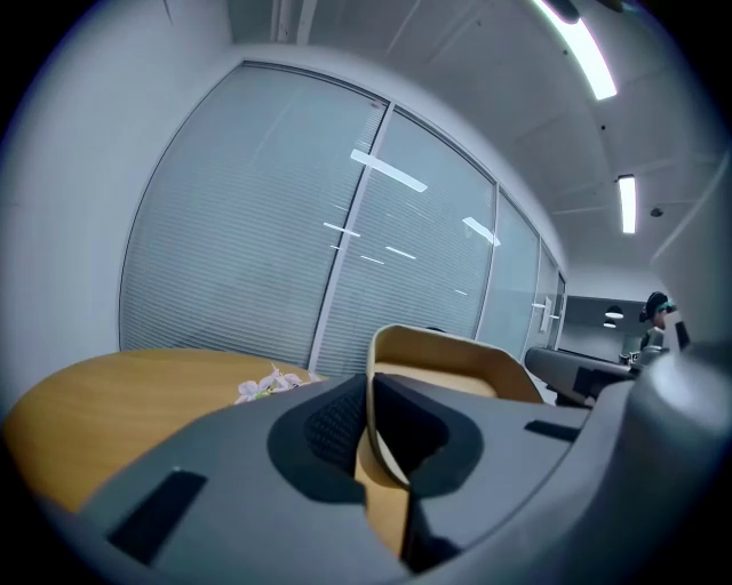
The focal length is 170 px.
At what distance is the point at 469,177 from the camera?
1.016 meters

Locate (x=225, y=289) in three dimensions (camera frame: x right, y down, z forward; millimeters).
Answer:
(-581, -13, 593)

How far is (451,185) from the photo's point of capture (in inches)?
37.53

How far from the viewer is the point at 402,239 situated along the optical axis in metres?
0.855

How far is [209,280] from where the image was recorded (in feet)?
1.854

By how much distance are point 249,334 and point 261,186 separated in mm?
635

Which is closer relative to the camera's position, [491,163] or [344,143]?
[344,143]

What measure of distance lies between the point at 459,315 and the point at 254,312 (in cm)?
114.9

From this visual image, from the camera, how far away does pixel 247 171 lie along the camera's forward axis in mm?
572

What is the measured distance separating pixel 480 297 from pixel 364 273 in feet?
2.964

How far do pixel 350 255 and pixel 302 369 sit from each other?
1.783ft

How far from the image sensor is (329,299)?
74.4 centimetres

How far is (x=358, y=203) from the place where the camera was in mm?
755

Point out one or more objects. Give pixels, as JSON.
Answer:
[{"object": "container", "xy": [421, 351]}]

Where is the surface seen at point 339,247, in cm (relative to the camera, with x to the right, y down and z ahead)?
(-12.6, -20.1, 74.5)

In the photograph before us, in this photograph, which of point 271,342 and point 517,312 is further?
point 517,312

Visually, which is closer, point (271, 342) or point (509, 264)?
point (271, 342)

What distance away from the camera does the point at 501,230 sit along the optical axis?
3.884 feet
